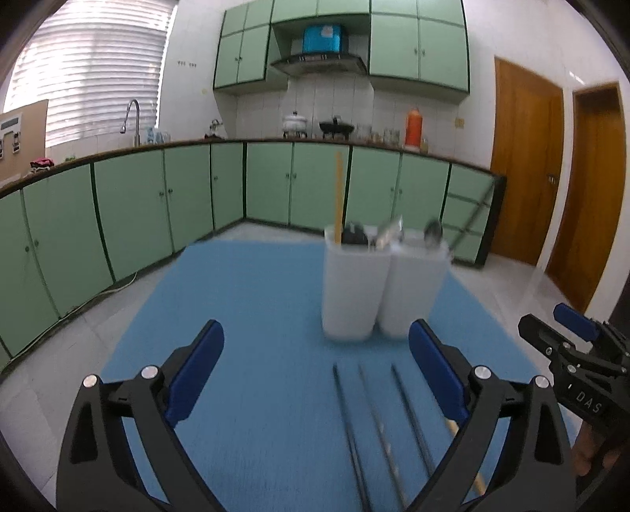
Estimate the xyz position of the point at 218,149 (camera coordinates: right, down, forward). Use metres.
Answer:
(-0.748, -0.834, 1.611)

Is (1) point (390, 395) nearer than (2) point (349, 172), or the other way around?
(1) point (390, 395)

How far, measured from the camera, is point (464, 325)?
0.31 metres

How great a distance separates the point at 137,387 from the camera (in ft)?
0.17

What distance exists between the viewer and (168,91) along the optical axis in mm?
1398

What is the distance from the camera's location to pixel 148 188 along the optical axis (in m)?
1.11

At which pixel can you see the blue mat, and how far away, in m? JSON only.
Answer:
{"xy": [252, 315], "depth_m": 0.316}

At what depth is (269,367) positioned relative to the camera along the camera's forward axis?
24.0 cm

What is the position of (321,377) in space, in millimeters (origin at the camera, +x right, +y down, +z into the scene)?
(5, 124, 234)

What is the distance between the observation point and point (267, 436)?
6.53 inches

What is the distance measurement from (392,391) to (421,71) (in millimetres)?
1963

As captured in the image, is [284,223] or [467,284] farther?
[284,223]

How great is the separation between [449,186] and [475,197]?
8.65 inches

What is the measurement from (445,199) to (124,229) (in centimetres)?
207.1

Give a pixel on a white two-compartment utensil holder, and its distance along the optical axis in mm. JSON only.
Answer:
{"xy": [377, 284], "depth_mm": 256}

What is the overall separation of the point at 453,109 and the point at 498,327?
2179 millimetres

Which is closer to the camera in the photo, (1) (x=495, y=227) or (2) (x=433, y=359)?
(2) (x=433, y=359)

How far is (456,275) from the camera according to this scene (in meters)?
1.53

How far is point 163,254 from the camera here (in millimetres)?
1337

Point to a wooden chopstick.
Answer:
[338,196]
